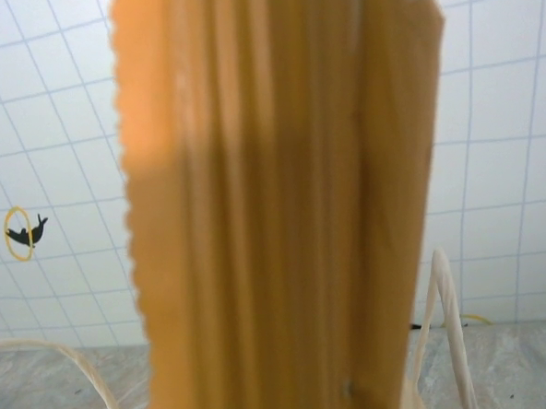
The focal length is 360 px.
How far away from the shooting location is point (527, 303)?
52.5cm

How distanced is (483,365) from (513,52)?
395mm

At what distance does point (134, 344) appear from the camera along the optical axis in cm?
68.3

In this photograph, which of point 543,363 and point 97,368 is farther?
point 97,368

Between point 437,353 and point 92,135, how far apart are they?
23.10 inches

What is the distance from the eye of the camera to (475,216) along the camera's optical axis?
486mm

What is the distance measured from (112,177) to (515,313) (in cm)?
65.2

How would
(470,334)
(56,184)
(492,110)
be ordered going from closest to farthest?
(492,110) < (470,334) < (56,184)

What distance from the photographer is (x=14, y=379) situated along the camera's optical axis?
0.643 metres

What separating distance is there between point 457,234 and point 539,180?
0.398 ft

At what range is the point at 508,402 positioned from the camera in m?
0.412

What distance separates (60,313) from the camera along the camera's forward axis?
2.254ft

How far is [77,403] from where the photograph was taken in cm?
56.0

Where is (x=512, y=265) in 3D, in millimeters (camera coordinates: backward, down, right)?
(-505, 89, 347)

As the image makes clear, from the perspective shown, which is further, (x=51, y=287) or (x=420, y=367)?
(x=51, y=287)

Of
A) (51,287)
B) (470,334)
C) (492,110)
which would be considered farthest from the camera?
(51,287)

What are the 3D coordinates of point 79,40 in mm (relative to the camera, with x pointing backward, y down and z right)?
(-479, -215, -252)

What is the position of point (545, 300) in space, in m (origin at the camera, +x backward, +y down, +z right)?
(-0.518, 0.145, 0.409)

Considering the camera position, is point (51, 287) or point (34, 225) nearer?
point (34, 225)

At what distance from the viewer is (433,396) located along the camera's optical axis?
0.441 meters

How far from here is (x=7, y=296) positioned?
2.262 feet

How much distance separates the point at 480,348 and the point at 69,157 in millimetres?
661

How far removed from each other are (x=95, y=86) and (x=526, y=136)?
22.29 inches
